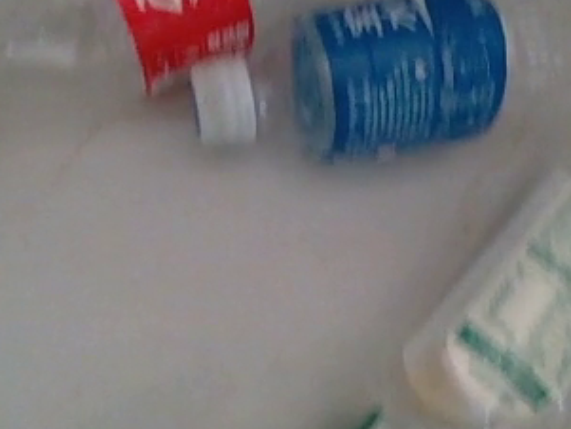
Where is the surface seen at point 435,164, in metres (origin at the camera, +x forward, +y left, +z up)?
(0.317, -0.064, 0.022)

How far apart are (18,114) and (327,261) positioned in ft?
0.444

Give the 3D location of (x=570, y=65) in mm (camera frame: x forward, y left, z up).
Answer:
(305, -119, 62)

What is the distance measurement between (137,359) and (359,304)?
0.088m

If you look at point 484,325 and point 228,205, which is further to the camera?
point 228,205

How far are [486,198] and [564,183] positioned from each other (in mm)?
64

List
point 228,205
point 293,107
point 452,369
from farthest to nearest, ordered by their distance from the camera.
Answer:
point 228,205
point 293,107
point 452,369

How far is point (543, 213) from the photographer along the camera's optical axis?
0.824 ft

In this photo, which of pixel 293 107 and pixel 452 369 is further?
pixel 293 107

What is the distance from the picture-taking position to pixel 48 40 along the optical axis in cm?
25.8

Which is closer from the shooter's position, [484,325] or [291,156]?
[484,325]

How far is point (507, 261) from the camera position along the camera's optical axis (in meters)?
0.247

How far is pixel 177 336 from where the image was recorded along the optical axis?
0.285 m

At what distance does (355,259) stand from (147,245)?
0.272ft

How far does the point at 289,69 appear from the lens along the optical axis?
0.875ft

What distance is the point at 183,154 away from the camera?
0.991 feet

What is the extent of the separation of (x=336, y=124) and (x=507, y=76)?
6.7 cm

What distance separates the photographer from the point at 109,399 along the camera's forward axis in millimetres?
276

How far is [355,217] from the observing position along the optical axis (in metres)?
0.307

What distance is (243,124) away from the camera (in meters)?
0.266

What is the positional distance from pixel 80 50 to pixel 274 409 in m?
0.148

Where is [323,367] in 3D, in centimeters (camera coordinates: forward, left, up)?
(29.0, -1.5, -5.9)

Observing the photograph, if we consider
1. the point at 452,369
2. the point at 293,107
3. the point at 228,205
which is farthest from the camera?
the point at 228,205
